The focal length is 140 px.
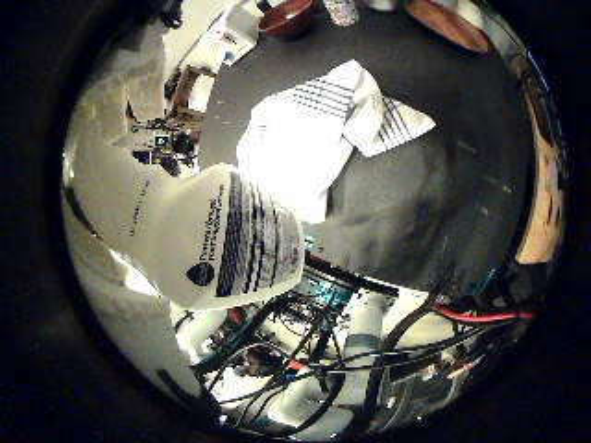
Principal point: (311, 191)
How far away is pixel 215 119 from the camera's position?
44.6 cm

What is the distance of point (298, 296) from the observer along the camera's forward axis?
1.472ft

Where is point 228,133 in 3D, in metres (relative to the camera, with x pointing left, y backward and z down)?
(0.294, -0.410, -0.183)

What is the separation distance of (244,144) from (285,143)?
14.4cm

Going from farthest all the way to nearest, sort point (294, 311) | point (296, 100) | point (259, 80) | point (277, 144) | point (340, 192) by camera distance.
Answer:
point (294, 311), point (259, 80), point (277, 144), point (340, 192), point (296, 100)

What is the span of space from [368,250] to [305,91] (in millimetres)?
323

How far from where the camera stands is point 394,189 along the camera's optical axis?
23.2 centimetres

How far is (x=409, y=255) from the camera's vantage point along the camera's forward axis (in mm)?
226

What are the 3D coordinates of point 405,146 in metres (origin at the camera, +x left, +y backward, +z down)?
(-0.165, -0.217, -0.073)

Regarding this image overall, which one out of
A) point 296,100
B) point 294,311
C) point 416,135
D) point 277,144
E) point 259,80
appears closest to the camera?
point 416,135

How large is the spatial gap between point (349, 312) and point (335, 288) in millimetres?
110

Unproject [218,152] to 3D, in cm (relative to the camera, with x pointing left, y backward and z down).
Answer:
(35.0, -44.0, -12.9)

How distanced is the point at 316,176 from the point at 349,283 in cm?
34.5

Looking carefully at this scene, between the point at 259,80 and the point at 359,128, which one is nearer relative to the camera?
the point at 359,128

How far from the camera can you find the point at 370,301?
329 mm

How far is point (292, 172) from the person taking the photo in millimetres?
298

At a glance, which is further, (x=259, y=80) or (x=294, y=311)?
(x=294, y=311)

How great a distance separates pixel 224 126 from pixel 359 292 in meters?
0.709

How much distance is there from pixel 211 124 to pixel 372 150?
0.606 meters

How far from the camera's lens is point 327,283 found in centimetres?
39.2

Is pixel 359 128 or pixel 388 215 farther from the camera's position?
pixel 388 215

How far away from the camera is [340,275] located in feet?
1.295

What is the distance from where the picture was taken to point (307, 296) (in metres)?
0.429
